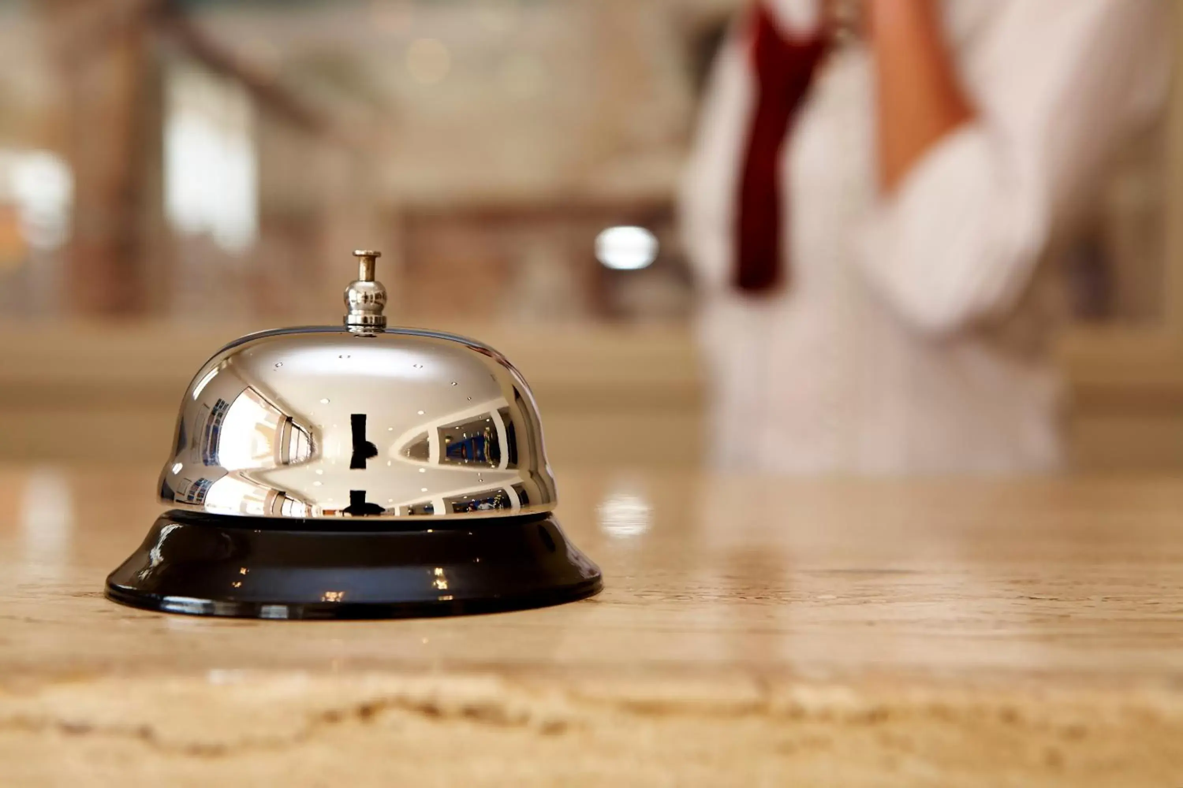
How far are the service bell at pixel (355, 481) and pixel (355, 518) from each other? Reply in plain English.
=> distance from the service bell at pixel (355, 481) to pixel (355, 518) is roughly 0.006m
Between the black bell base at pixel (351, 568) and pixel (183, 479), what's the distance? Reply in plain English.
=> The segment joining the black bell base at pixel (351, 568) and pixel (183, 479) has a length of 0.041m.
What's the depth to the service bell? Reply in plain English.
=> The service bell sits 0.304m from the camera.
Give the 3D distance separating pixel (333, 458) and pixel (544, 595). Reply in plain English.
=> Pixel (544, 595) lies at a distance from pixel (333, 458) of about 0.043m.
